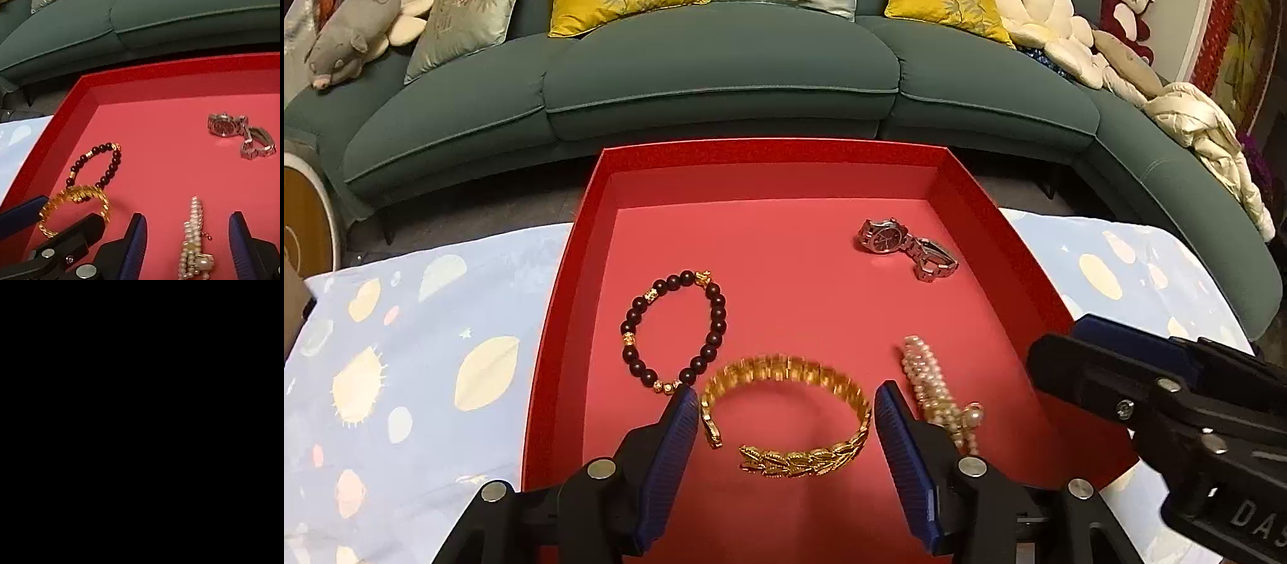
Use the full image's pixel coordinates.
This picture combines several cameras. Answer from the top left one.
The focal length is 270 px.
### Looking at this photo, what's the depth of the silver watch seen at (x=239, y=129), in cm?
About 22.8 cm.

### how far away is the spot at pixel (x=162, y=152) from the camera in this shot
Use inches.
About 10.1 in.

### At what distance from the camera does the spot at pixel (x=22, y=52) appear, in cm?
About 102.4 cm.

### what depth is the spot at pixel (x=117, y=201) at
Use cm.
About 24.0 cm.

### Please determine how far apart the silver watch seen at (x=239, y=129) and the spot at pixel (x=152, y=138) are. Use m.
About 0.088 m.

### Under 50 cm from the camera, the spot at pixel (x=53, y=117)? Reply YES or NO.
YES.

